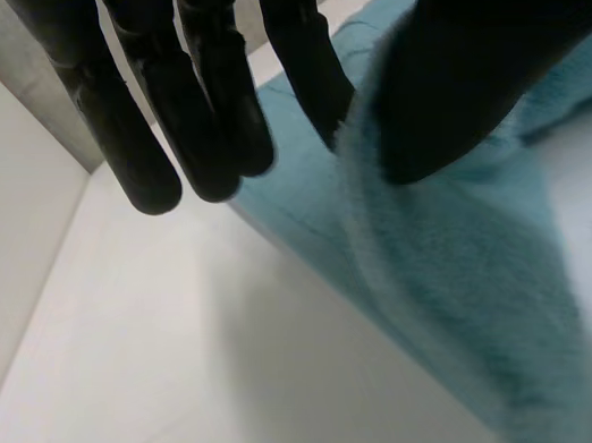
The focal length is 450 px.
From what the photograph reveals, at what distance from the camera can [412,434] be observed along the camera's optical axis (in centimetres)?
14.5

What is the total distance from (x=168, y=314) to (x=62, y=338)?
0.338 ft

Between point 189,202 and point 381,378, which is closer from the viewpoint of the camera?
point 381,378

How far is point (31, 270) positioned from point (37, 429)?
19.0cm

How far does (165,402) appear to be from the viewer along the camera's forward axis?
0.671 feet

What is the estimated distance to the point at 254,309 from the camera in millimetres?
218

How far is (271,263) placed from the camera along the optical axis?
0.237 metres

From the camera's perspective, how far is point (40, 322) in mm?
339

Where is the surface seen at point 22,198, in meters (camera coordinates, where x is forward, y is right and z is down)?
(0.443, -0.283, -0.023)

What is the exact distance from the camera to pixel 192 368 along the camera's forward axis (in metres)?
0.209

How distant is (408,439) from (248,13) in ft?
1.949

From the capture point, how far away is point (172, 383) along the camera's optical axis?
0.685 ft

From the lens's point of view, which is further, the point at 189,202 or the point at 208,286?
the point at 189,202

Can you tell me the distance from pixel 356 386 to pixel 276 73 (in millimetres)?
404

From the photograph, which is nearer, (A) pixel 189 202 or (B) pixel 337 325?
(B) pixel 337 325

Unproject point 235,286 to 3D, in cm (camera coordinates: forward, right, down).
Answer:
(23.8, -3.3, 3.4)

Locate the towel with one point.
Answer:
(454, 270)

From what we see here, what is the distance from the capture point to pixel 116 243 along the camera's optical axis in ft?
1.212
